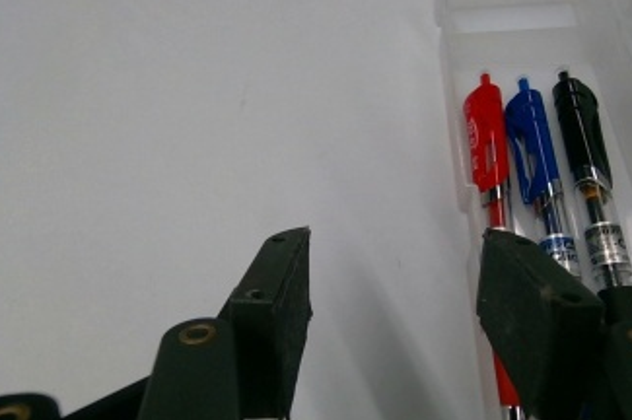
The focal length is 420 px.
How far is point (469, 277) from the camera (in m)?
0.15
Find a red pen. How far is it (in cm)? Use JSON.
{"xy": [483, 102], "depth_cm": 17.0}
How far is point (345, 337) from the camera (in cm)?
14.6
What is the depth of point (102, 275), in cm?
16.3
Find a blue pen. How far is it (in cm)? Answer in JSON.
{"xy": [527, 125], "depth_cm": 16.6}
